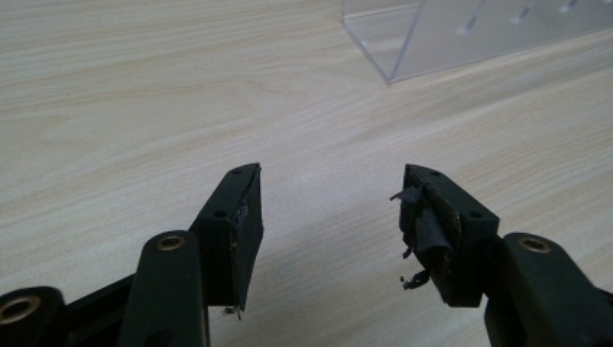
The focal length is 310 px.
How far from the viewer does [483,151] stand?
160 millimetres

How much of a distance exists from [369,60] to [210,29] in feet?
0.327

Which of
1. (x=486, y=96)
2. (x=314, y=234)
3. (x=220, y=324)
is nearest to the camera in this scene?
(x=220, y=324)

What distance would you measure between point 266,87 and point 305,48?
4.1 cm

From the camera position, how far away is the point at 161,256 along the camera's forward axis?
0.062m

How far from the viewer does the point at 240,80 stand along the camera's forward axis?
17.2 centimetres

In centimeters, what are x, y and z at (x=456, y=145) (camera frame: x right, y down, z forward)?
(7.8, -1.4, 16.1)

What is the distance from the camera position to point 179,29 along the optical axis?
0.190 meters

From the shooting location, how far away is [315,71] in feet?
0.593

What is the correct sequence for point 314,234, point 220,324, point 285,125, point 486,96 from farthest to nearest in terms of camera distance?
point 486,96 → point 285,125 → point 314,234 → point 220,324

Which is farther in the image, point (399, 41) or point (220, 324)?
point (399, 41)

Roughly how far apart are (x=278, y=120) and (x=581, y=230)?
150mm

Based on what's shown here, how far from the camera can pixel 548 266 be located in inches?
2.32

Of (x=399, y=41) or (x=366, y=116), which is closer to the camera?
(x=366, y=116)

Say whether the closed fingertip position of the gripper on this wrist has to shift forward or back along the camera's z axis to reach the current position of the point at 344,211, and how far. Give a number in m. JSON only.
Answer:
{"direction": "forward", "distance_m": 0.023}

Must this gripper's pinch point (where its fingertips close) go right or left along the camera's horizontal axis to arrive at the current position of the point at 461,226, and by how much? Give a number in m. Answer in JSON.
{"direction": "right", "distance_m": 0.025}

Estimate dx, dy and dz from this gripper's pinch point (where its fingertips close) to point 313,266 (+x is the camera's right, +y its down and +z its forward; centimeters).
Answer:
(-0.8, 3.0, 0.9)

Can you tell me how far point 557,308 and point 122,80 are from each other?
7.59 inches

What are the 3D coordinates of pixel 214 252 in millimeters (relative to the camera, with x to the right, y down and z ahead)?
(-21, 18, 72)

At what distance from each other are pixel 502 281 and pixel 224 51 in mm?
175

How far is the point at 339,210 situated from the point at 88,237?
100 millimetres

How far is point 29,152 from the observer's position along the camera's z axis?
137 millimetres

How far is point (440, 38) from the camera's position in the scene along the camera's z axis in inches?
6.38

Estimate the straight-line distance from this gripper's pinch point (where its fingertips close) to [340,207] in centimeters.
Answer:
2.6

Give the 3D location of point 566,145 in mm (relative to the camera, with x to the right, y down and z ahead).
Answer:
(141, -15, 167)

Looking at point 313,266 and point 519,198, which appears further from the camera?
point 519,198

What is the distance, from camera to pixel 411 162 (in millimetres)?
152
